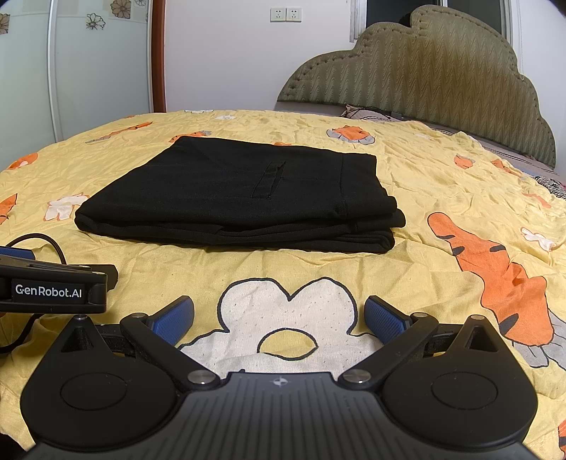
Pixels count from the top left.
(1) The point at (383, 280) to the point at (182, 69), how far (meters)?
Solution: Roughly 1.653 m in a straight line.
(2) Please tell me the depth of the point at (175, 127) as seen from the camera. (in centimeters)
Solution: Maybe 54.9 cm.
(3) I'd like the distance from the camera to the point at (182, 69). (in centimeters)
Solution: Looks like 126.4 cm.
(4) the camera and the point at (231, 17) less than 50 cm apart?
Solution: no
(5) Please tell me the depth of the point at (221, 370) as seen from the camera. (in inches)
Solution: The point at (221, 370) sits about 4.2 in away.
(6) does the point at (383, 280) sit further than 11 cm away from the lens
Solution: yes
